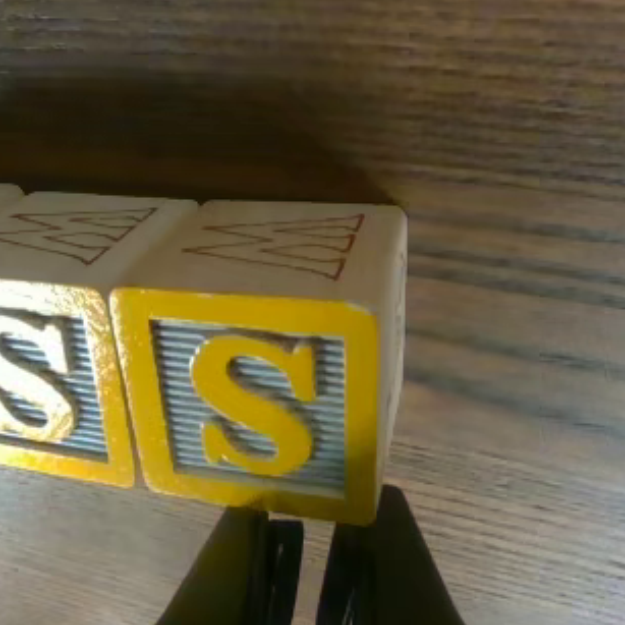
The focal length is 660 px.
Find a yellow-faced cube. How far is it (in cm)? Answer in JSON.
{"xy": [259, 308], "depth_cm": 7.1}
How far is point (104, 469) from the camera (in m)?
0.088
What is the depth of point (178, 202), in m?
0.098
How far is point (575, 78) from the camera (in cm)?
8.0
